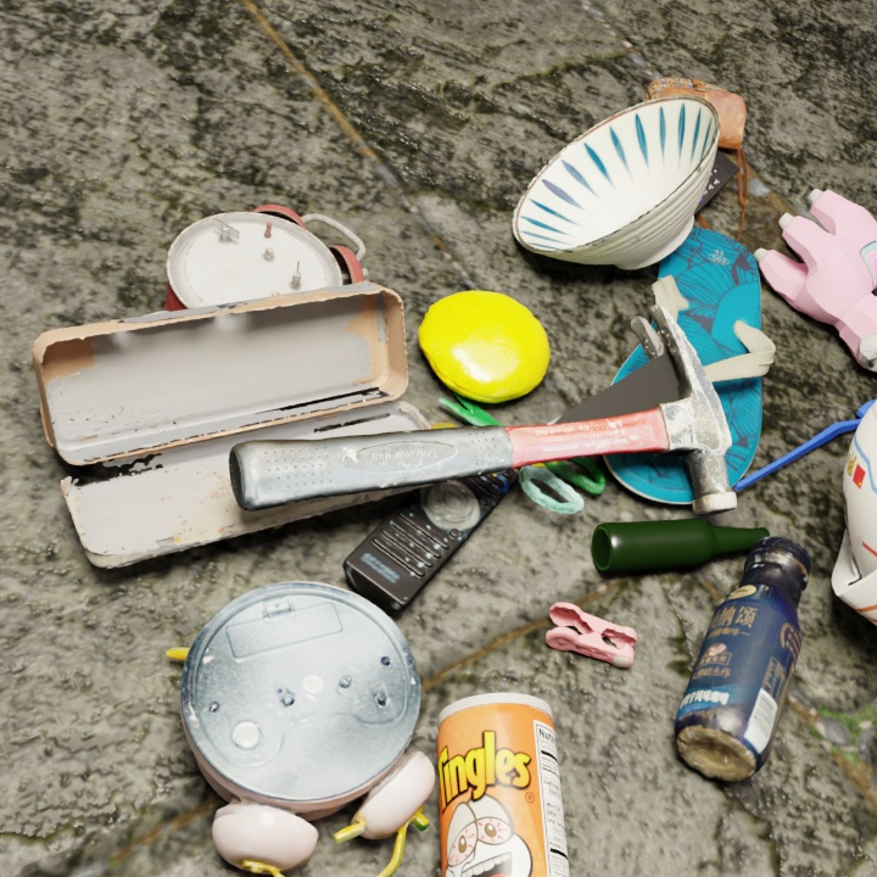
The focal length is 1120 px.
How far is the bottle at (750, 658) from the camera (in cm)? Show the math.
Edges: (783, 537), (709, 777)
True span across the line of sight ≈ 15.2 cm
Span in the image = √((783 - 709)² + (777 - 537)²) = 251 px
Depth = focal length × true span / span in the image = 1120 × 15.2 / 251 = 67.8 cm
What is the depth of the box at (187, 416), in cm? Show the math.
Edges: (42, 429), (407, 353)
True span across the line of sight ≈ 21.4 cm
Span in the image = √((407 - 42)² + (429 - 353)²) = 373 px
Depth = focal length × true span / span in the image = 1120 × 21.4 / 373 = 64.3 cm
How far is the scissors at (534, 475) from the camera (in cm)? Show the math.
Edges: (439, 404), (606, 485)
True span across the line of sight ≈ 12.1 cm
Span in the image = √((606 - 439)² + (485 - 404)²) = 186 px
Depth = focal length × true span / span in the image = 1120 × 12.1 / 186 = 72.9 cm
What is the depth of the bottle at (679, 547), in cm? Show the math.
Edges: (591, 543), (768, 535)
True span across the line of sight ≈ 11.5 cm
Span in the image = √((768 - 591)² + (543 - 535)²) = 177 px
Depth = focal length × true span / span in the image = 1120 × 11.5 / 177 = 72.8 cm
